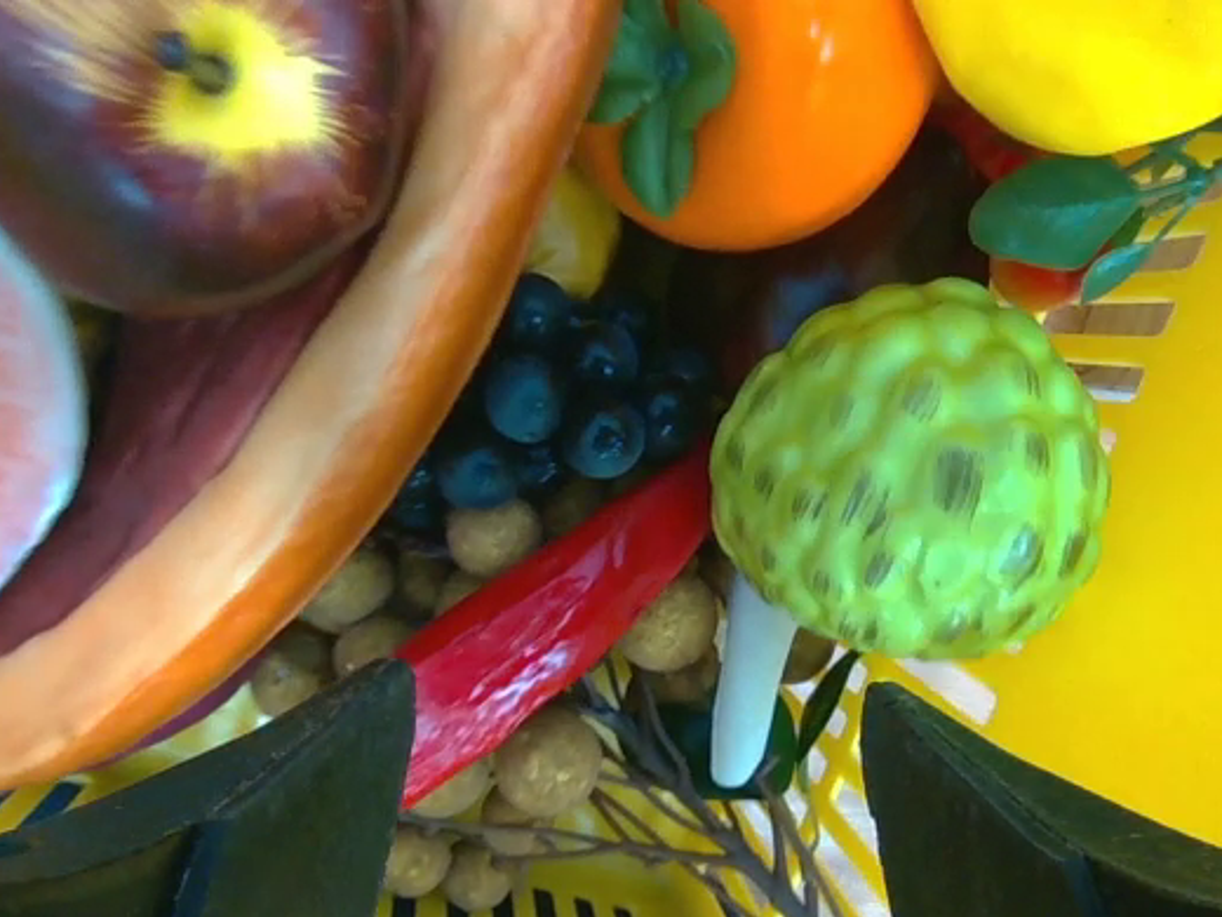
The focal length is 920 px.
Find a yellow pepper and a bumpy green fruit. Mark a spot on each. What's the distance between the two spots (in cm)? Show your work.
Yellow pepper: at (1096, 76), depth ≈ 13.0 cm
Bumpy green fruit: at (912, 469), depth ≈ 15.7 cm
Gap across the image ≈ 5.7 cm
Depth gap = 15.7 - 13.0 = 2.7 cm
Total distance = √(gap across the image² + depth gap²) = √(5.7² + 2.7²) = 6.3 cm
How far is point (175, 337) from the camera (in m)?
0.191
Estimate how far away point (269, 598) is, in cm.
18.5
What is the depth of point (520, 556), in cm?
21.0
